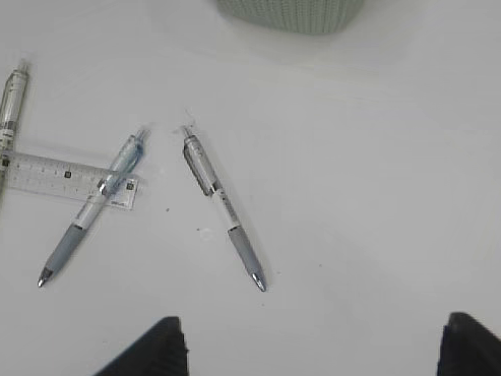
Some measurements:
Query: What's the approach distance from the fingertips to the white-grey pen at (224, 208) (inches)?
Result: 10.6in
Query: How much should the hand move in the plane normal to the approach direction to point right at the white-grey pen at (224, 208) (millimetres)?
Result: left 65mm, then down 80mm
